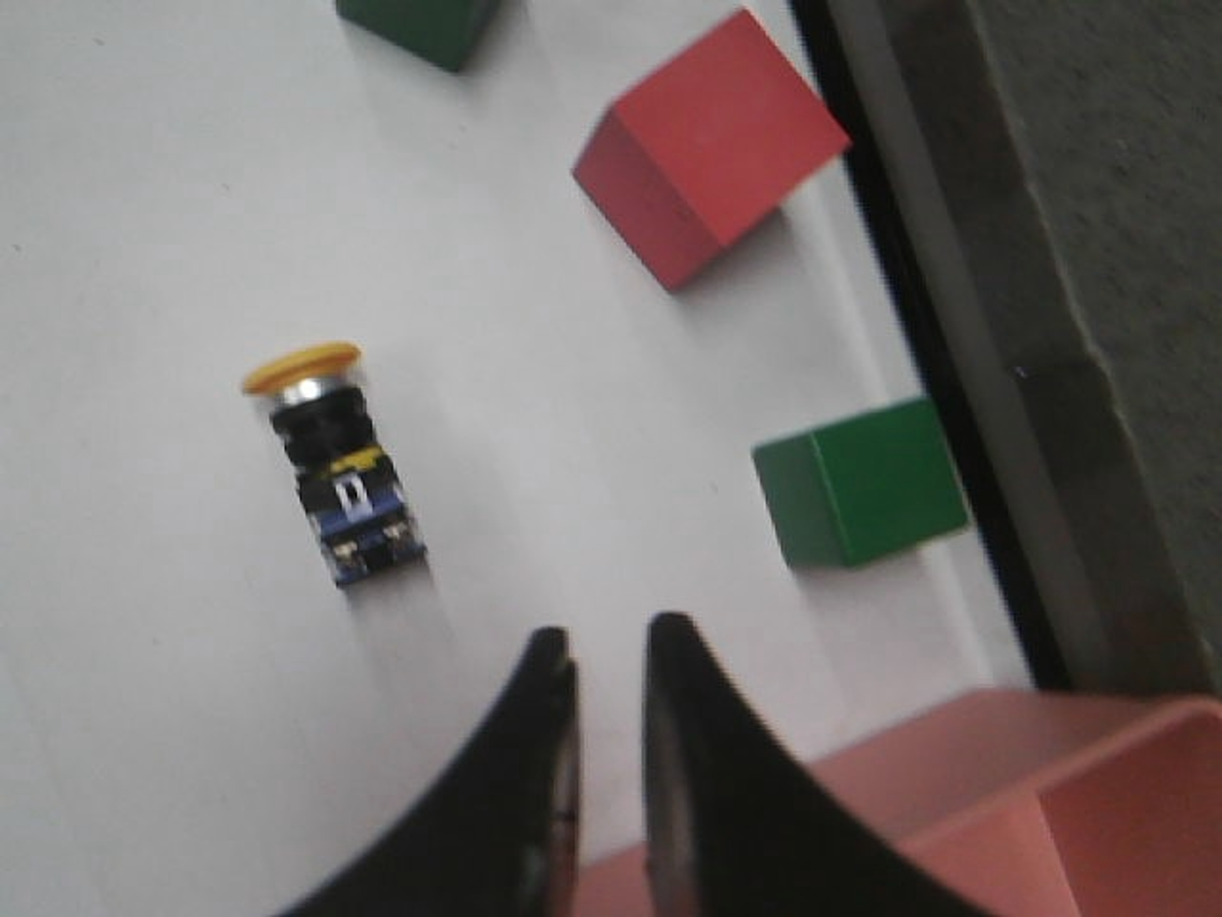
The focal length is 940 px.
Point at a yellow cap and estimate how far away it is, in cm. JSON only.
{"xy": [329, 358], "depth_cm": 29.0}
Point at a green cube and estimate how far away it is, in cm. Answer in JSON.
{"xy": [860, 488], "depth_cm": 31.4}
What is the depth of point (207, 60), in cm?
32.7
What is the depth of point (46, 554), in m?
0.295
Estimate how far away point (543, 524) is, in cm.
33.7
